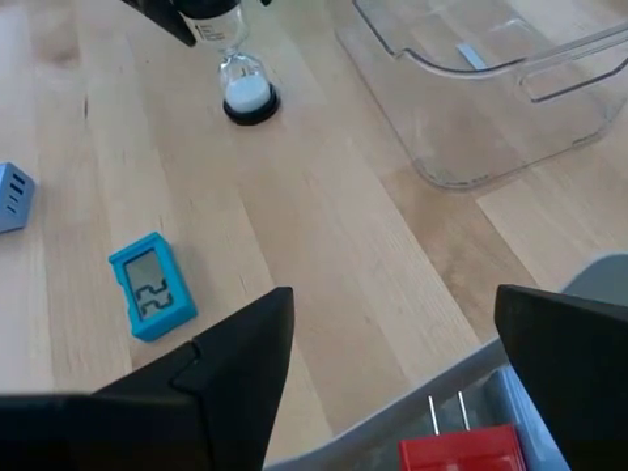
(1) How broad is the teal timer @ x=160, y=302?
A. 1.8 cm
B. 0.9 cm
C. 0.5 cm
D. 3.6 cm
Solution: D
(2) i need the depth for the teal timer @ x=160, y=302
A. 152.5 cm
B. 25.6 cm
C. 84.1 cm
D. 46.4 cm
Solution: B
